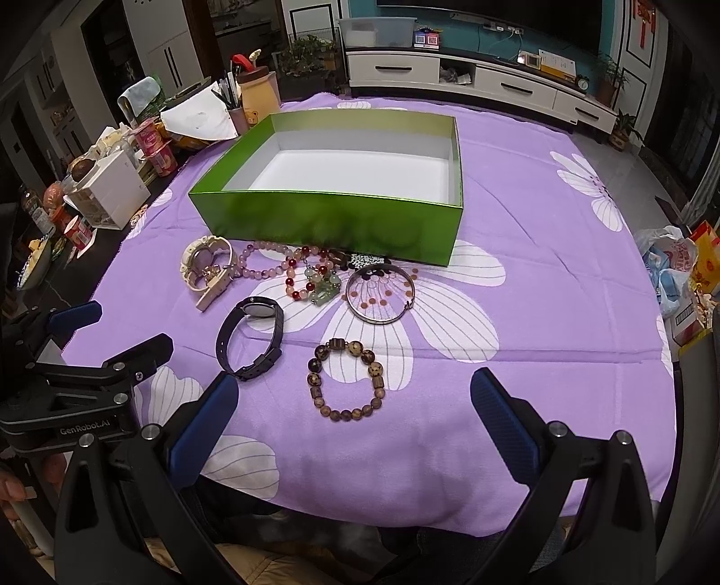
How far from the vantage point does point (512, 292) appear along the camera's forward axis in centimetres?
23.7

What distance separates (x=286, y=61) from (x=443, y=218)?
2.103 meters

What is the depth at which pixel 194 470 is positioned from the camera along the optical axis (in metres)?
0.065

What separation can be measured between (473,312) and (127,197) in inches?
22.72

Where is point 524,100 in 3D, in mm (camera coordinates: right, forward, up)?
(1149, 1283, 1316)

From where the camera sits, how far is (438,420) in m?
0.186

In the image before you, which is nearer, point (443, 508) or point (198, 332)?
point (443, 508)

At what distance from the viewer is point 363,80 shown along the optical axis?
1.474 metres

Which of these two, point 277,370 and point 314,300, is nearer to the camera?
point 277,370

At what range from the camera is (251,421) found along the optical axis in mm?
195

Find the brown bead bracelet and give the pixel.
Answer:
(347, 380)

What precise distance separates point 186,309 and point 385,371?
21.6cm

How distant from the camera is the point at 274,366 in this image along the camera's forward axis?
0.721 feet

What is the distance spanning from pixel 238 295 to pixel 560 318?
0.323m

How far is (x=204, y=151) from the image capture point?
1.504 feet

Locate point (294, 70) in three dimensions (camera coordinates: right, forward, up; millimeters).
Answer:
(-450, 1500, 1613)

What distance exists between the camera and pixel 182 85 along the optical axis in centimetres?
175.2

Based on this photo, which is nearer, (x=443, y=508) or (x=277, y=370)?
(x=443, y=508)
